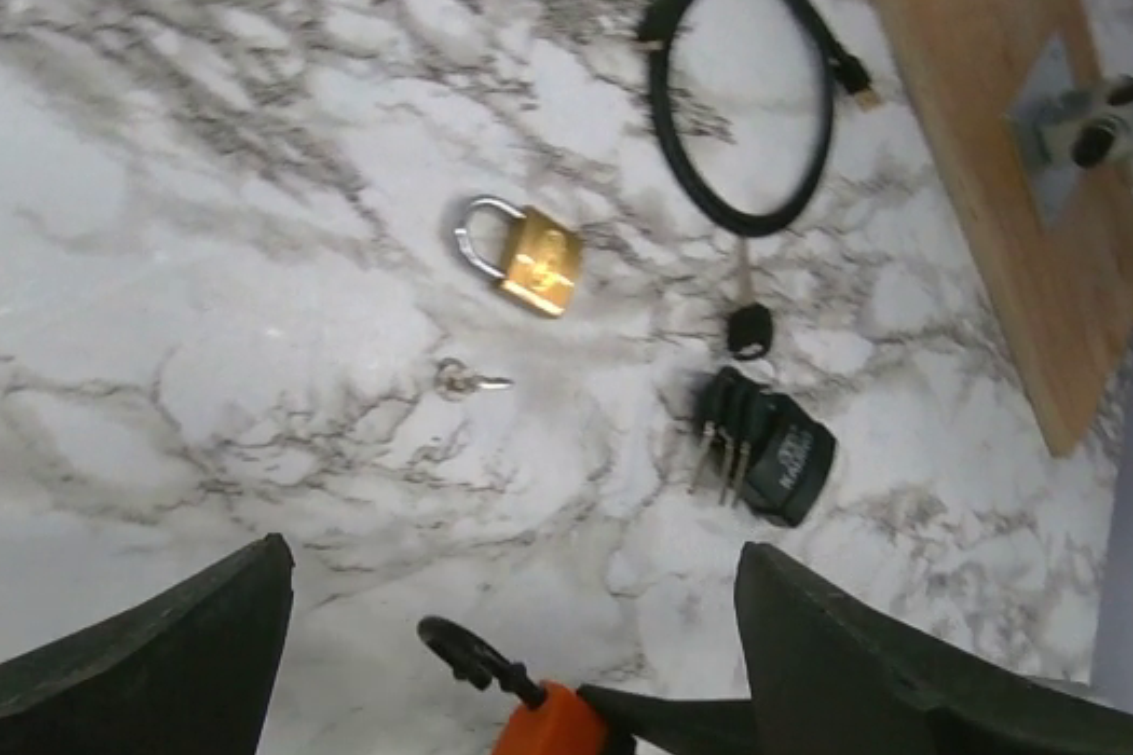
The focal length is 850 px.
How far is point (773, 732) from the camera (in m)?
0.128
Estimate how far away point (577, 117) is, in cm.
36.2
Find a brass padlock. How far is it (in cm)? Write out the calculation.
Position in the image: (540, 257)
Edge pixels: (499, 286), (541, 213)
Size in pixels = √((541 − 499)² + (286 − 213)²) = 84 px
Real size ≈ 3.5 cm
Depth = focal length × real size ÷ size in pixels = 850 × 3.5 ÷ 84 = 35.4 cm
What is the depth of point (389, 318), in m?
0.317
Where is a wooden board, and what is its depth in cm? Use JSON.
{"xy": [972, 3], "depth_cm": 52.2}
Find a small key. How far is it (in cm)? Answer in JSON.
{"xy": [752, 322], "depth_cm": 41.8}
